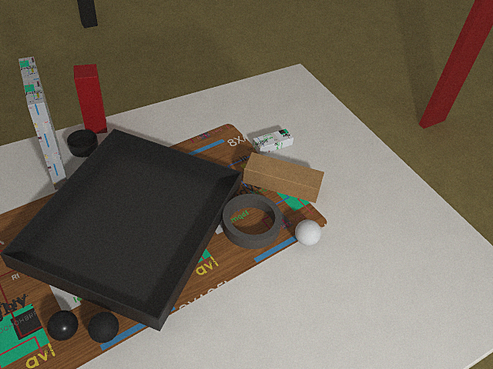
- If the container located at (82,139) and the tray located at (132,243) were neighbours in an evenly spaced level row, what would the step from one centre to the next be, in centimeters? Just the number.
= 21
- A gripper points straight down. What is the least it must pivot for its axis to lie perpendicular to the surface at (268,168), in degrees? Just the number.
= 0
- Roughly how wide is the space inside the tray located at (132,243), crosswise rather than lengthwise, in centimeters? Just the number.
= 25
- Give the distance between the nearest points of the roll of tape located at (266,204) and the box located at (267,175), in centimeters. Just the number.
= 4
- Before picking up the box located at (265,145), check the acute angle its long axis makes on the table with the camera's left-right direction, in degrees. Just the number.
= 28
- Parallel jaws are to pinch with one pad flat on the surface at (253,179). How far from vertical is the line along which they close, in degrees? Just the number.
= 90
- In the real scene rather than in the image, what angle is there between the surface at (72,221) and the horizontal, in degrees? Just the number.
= 0
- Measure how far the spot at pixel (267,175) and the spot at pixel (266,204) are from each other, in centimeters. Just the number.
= 6
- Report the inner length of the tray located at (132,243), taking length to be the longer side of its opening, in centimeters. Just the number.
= 30
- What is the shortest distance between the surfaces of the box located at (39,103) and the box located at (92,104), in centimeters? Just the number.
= 5
